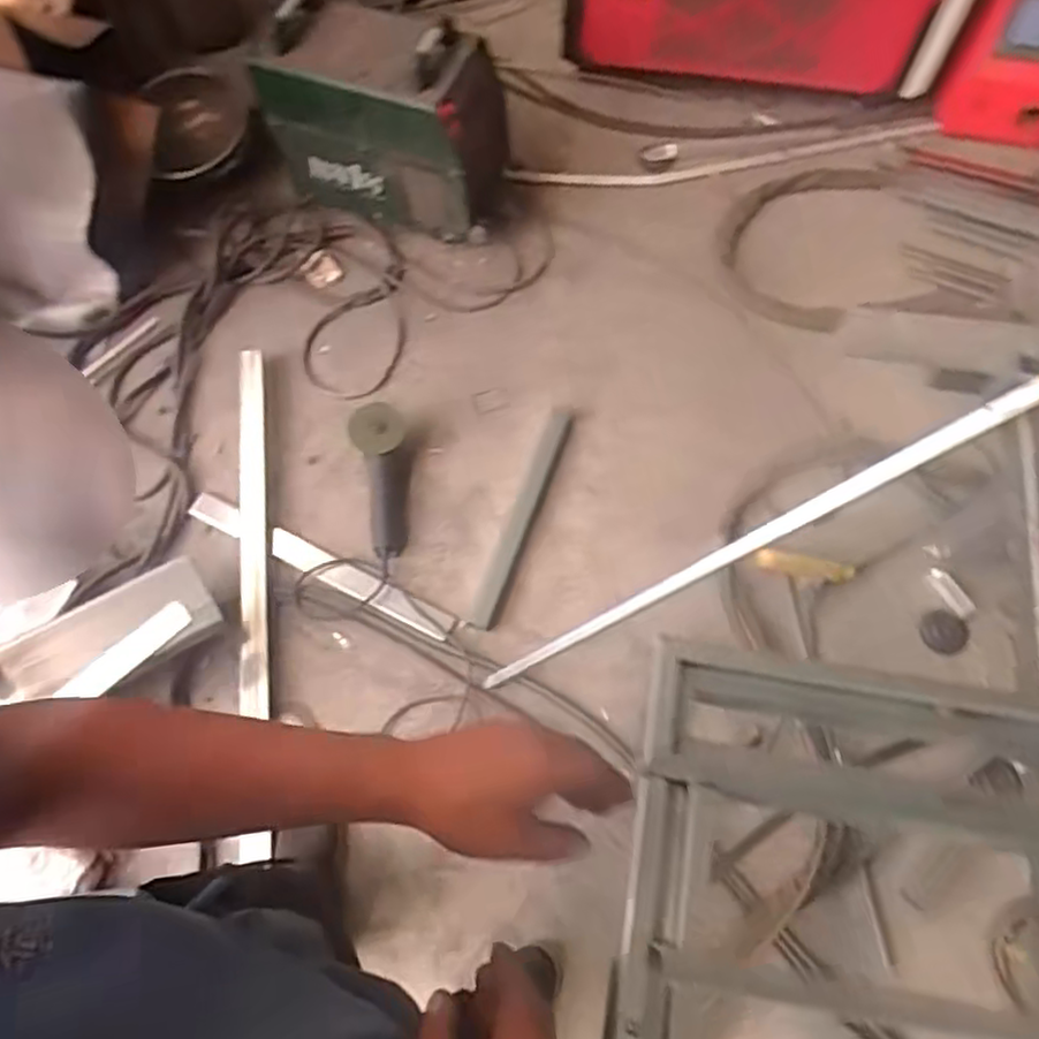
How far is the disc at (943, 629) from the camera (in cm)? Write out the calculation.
Edges: (918, 632), (969, 632)
True span ≈ 9.8 cm
Apparent span = 969 − 918 = 51 px
Focal length ≈ 790 px
Depth = focal length × true span ÷ apparent span = 790 × 9.8 ÷ 51 = 151.8 cm
